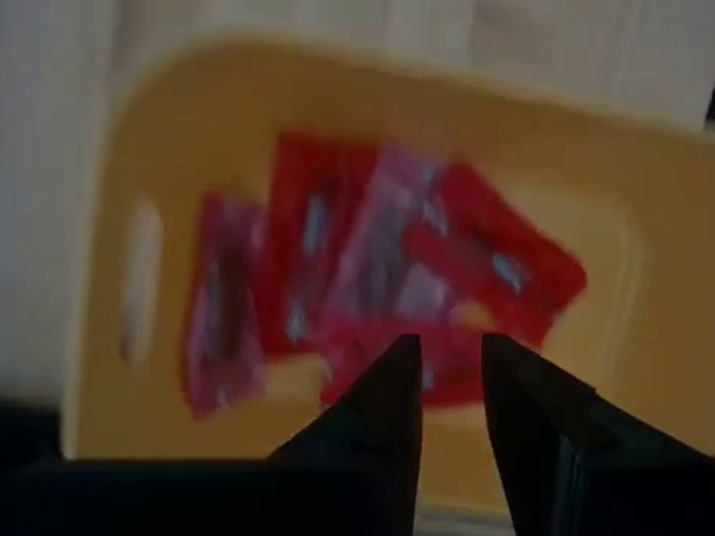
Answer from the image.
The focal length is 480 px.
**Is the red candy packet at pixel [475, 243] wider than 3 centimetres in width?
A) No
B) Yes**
B)

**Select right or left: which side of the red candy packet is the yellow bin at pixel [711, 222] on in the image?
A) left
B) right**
B)

